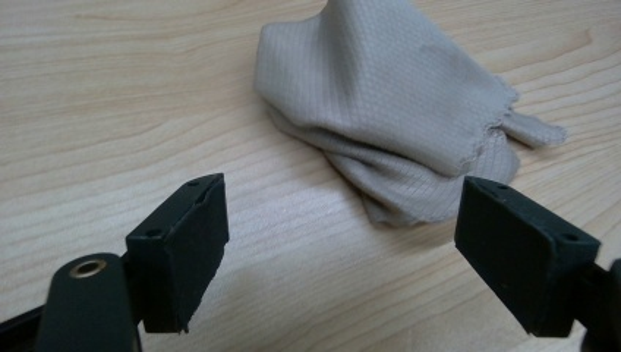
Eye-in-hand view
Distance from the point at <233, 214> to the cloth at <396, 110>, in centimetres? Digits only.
8
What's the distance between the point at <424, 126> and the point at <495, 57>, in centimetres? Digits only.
11
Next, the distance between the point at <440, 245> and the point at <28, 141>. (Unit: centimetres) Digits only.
18
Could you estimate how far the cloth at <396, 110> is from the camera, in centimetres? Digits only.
13
